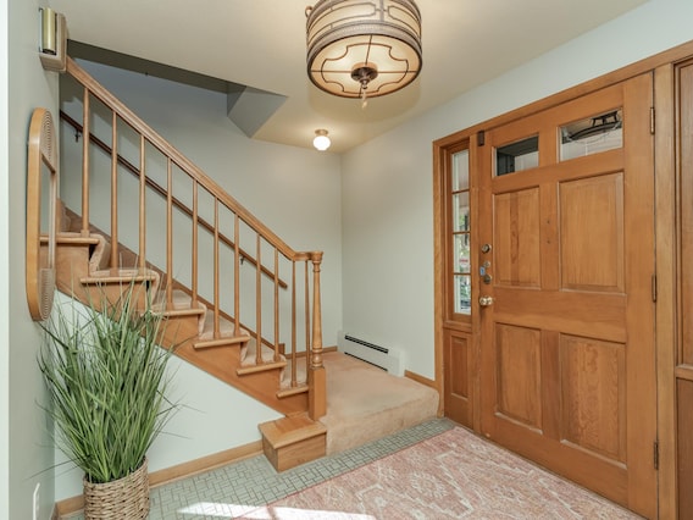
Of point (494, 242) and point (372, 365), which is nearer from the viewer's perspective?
point (494, 242)

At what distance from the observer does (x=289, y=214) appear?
3700mm

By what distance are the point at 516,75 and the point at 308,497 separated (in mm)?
2764

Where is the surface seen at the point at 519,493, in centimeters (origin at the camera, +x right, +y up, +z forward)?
(91, -123, 178)

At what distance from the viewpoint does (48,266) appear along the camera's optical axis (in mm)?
1435

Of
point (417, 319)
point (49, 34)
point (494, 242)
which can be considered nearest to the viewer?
point (49, 34)

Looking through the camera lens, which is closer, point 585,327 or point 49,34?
point 49,34

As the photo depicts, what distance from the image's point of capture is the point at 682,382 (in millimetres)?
1537

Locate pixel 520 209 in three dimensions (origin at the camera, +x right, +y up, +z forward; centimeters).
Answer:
(110, 32, 213)

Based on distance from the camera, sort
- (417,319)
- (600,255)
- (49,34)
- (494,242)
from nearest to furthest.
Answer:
(49,34)
(600,255)
(494,242)
(417,319)

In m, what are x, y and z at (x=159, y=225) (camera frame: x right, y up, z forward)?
(-1.68, 0.31, 3.00)

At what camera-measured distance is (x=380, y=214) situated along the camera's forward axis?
3.36 meters

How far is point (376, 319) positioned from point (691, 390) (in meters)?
2.27

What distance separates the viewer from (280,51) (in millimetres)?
1957

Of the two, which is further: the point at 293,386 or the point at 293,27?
the point at 293,386

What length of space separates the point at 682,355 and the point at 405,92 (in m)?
2.19

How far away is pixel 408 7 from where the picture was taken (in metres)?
1.14

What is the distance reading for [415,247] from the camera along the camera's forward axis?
2.91 m

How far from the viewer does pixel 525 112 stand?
82.2 inches

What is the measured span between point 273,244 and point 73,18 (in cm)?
153

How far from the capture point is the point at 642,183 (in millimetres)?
1630

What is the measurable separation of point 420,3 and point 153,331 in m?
2.08

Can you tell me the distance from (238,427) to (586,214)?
2.38 metres
